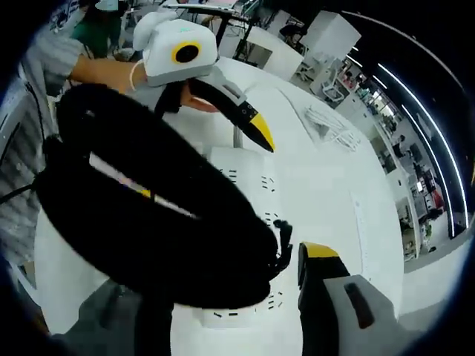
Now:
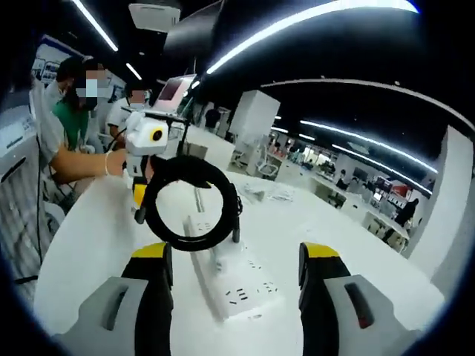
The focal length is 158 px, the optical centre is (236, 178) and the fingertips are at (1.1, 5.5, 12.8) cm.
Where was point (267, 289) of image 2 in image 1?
[269, 305]
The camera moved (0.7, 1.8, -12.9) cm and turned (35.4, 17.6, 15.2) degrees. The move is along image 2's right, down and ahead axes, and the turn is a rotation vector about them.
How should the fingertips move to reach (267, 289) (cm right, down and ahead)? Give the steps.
In image 1: (269, 305)
Lens distortion: too large to triangulate
Estimated depth ≈ 16.2 cm
Right of the camera ≈ 4.0 cm
Down from the camera ≈ 14.3 cm
From the fingertips = (right, down, depth) − fingertips = (4.0, 14.3, 16.2) − (1.1, 5.5, 12.8) = (2.9, 8.8, 3.4) cm
Between the fingers? no
